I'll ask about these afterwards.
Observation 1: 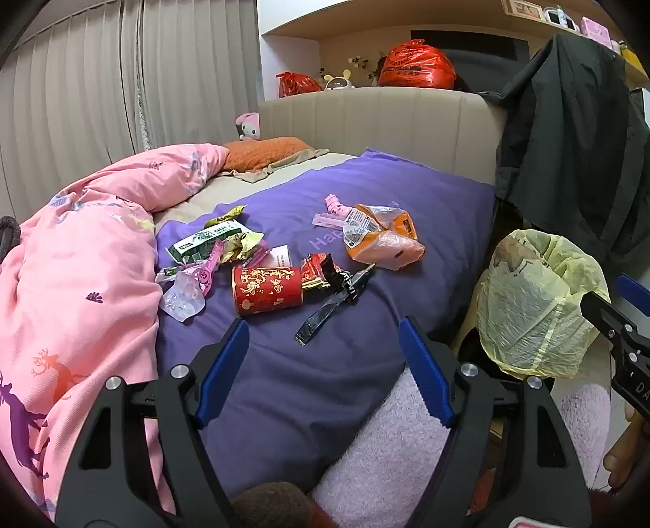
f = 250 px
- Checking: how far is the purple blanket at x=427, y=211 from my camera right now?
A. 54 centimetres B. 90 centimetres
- A
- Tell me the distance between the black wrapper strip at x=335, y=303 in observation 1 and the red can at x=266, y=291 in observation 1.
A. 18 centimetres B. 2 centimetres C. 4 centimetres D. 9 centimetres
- D
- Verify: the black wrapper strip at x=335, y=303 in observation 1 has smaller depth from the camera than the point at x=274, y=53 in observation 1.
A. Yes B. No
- A
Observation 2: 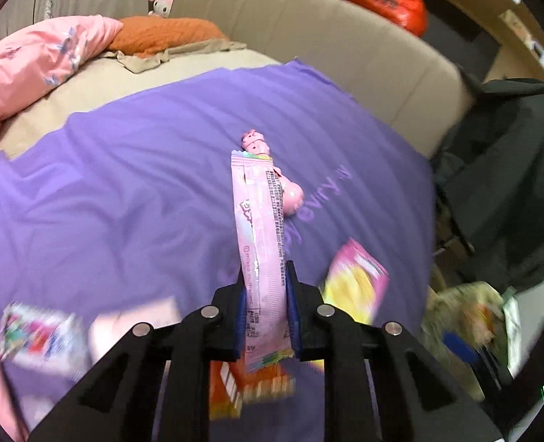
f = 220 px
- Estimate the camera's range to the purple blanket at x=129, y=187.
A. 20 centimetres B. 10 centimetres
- A
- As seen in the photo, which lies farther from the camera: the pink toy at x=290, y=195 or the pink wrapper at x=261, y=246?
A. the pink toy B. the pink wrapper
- A
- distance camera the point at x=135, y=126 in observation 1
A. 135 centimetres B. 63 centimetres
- A
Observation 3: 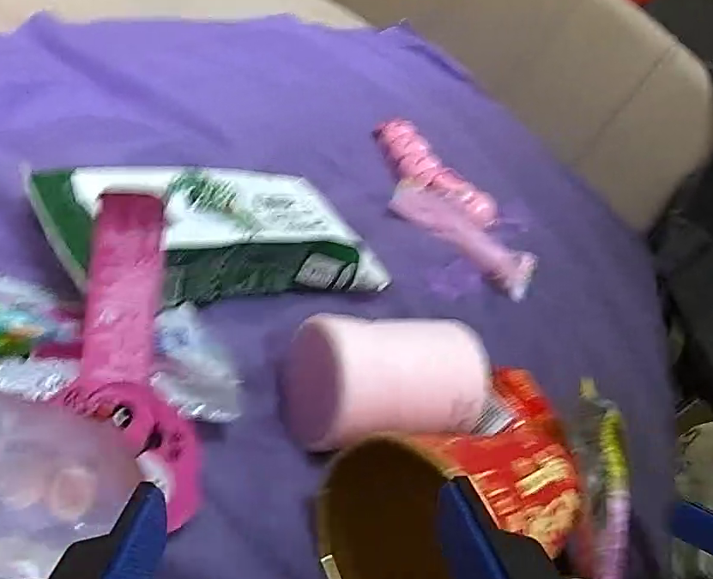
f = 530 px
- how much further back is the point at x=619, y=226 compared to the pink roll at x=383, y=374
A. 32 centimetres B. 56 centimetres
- B
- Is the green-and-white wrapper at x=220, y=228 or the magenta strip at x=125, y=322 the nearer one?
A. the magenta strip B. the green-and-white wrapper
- A
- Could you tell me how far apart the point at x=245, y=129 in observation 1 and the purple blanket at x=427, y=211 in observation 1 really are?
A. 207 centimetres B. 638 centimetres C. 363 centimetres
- A
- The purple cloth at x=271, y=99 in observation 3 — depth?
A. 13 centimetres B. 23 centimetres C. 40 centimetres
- C
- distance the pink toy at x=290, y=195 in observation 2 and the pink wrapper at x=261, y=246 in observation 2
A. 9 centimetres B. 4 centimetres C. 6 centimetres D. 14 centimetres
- D
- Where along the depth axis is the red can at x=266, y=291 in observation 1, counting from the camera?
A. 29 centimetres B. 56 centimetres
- A
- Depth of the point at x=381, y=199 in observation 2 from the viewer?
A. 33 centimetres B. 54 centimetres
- A
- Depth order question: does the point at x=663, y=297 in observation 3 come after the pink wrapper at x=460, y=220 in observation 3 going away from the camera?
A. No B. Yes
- B
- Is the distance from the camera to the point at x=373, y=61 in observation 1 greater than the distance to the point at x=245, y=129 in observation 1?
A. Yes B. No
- B
